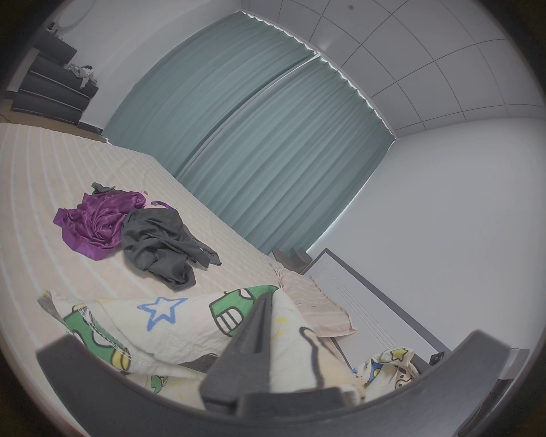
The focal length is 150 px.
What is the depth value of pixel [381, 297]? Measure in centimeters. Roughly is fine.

71cm

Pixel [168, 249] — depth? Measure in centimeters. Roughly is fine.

41cm

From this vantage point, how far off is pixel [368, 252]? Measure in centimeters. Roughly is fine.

105cm

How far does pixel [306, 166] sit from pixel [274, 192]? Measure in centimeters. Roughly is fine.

49cm

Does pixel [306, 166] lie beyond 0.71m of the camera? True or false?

true

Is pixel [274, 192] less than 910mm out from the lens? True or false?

false

